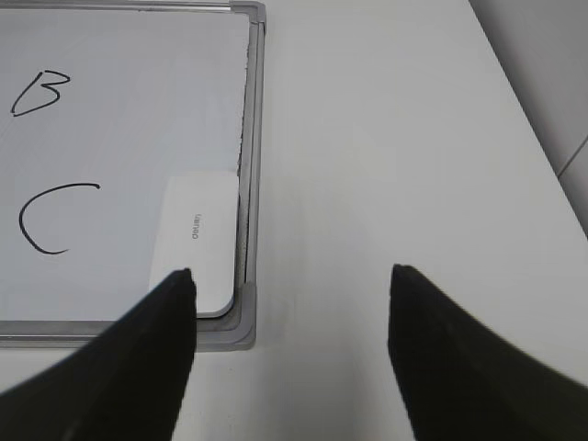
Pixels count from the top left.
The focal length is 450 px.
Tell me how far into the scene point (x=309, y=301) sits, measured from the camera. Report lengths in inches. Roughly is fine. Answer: Roughly 14 in
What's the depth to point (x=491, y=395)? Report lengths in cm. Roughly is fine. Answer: Roughly 7 cm
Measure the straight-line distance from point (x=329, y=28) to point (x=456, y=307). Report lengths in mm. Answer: Roughly 554 mm
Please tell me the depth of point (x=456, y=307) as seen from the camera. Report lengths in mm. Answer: Roughly 97 mm
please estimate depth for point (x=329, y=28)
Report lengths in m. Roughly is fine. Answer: Roughly 0.59 m
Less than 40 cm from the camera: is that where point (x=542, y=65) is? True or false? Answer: False
